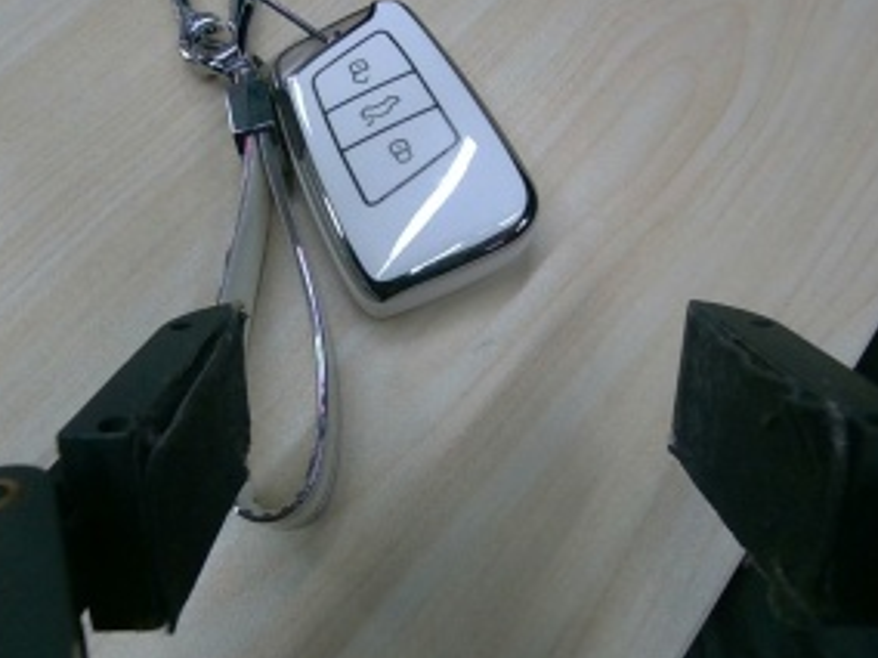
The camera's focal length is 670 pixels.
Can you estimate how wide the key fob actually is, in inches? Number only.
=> 1.6
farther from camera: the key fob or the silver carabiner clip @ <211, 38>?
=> silver carabiner clip
